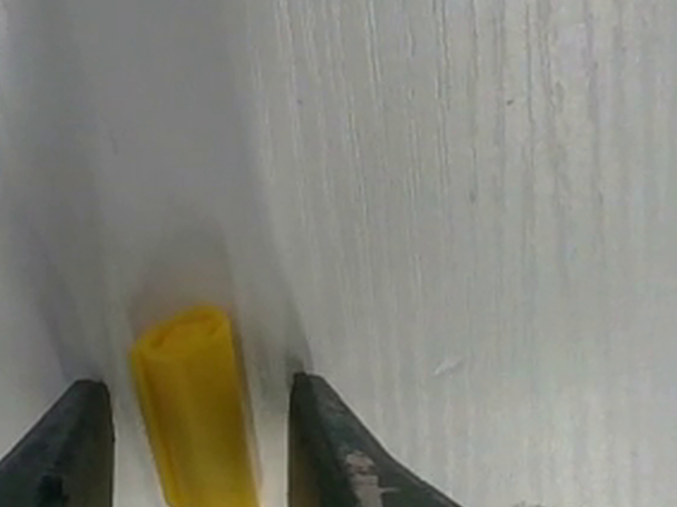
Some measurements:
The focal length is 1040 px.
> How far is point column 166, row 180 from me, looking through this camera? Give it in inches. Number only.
5.1
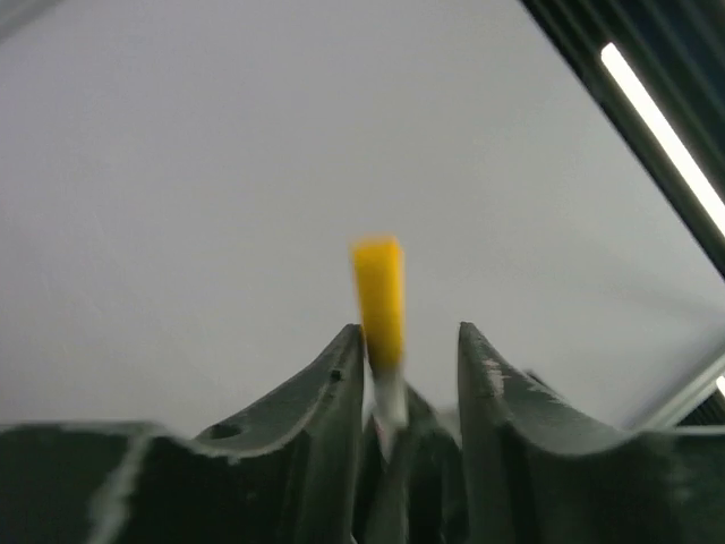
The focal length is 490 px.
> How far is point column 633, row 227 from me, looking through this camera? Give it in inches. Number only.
27.9
